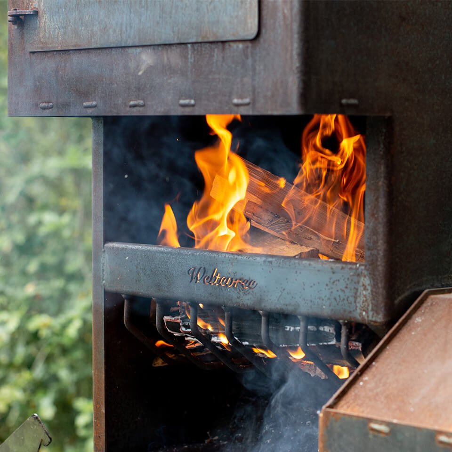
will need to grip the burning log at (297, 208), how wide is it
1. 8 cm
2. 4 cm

1

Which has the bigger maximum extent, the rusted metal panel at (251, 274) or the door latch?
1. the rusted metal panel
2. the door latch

1

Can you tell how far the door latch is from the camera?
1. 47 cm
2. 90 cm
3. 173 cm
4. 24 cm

3

